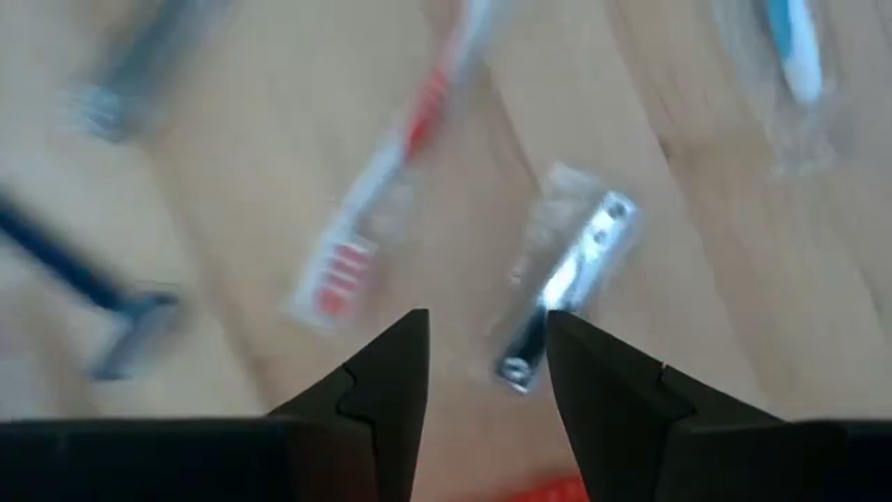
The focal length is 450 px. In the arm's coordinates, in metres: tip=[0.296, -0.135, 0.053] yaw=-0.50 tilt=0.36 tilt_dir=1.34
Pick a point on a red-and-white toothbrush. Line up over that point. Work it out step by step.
Red-and-white toothbrush: pixel (365, 191)
Spot straight below the gripper: (493, 306)
Error right in the picture ~ -0.046 m
Error up in the picture ~ 0.042 m
Picture right, in the arm's axes = (cos(yaw), sin(yaw)) = (cos(-0.50), sin(-0.50)) = (0.878, -0.479)
Picture up, in the arm's axes = (-sin(yaw), cos(yaw)) = (0.479, 0.878)
Move = error right * picture right + error up * picture up = -0.046 * (0.878, -0.479) + 0.042 * (0.479, 0.878) = (-0.020, 0.059) m
Goal = tip + move = (0.296, -0.135) + (-0.020, 0.059) = (0.276, -0.076) m
Length of the move = sqrt((-0.020)**2 + 0.059**2) = 0.062 m
Lined up before the move (within 0.02 m)? 0.062 >= 0.02, so no
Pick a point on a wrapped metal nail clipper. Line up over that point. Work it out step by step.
Wrapped metal nail clipper: pixel (565, 285)
Spot straight below the gripper: (493, 306)
Error right in the picture ~ 0.027 m
Error up in the picture ~ 0.008 m
Picture right, in the arm's axes = (cos(yaw), sin(yaw)) = (cos(-0.50), sin(-0.50)) = (0.878, -0.479)
Picture up, in the arm's axes = (-sin(yaw), cos(yaw)) = (0.479, 0.878)
Move = error right * picture right + error up * picture up = 0.027 * (0.878, -0.479) + 0.008 * (0.479, 0.878) = (0.028, -0.006) m
Goal = tip + move = (0.296, -0.135) + (0.028, -0.006) = (0.324, -0.141) m
Length of the move = sqrt(0.028**2 + (-0.006)**2) = 0.029 m
Lined up before the move (within 0.02 m)? 0.029 >= 0.02, so no
